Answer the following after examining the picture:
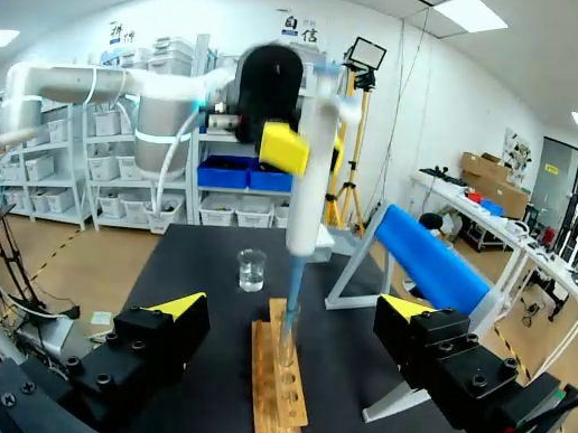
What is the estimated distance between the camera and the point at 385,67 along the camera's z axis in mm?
2074

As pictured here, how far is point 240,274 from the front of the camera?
54.3 cm

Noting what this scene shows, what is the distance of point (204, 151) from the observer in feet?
7.11

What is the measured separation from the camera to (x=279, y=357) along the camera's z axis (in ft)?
0.97

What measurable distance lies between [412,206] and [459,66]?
214.8 cm

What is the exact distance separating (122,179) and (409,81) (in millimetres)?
3213

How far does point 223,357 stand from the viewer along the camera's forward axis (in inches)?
14.49

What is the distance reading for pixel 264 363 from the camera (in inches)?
14.02

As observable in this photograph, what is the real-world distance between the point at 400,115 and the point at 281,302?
2.66 m

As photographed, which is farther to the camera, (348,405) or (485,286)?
(348,405)

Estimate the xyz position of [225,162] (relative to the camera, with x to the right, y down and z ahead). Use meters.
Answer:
(-0.612, -0.518, 2.189)

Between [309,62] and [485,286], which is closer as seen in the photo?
[485,286]

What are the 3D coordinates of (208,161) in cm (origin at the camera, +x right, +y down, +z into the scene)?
(-75.8, -51.7, 210.9)

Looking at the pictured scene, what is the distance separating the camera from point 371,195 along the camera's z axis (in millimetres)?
2675

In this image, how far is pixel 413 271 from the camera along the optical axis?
309 millimetres

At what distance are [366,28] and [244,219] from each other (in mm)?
2405

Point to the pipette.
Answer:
[310,177]

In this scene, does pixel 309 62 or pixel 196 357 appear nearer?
pixel 196 357

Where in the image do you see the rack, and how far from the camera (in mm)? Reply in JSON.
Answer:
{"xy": [279, 383], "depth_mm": 262}
